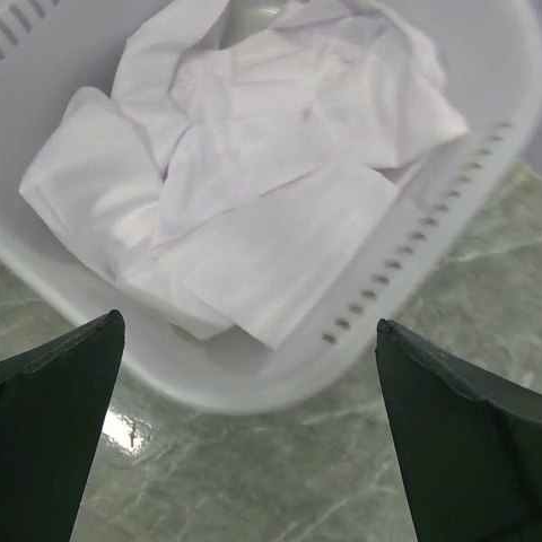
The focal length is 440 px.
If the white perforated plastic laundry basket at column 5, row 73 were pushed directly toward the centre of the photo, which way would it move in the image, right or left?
Right.
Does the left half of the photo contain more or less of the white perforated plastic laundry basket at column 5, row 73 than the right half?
More.
